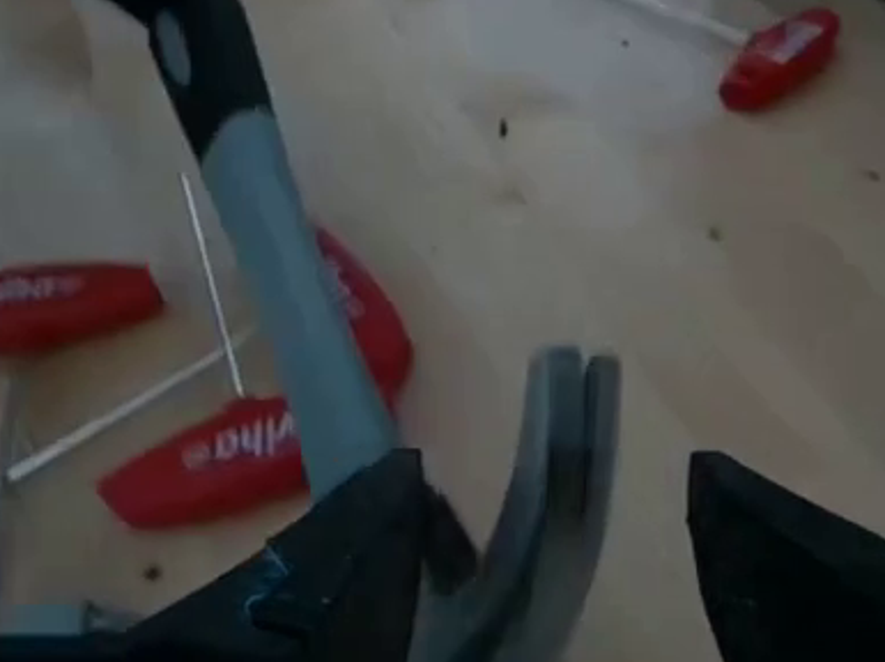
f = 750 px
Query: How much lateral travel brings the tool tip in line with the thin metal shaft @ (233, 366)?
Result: 8.5 cm left, roughly.
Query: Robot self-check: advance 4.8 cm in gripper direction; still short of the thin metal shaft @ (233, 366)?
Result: yes
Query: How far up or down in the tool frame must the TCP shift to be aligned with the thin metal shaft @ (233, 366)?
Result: Move 2.7 cm down.
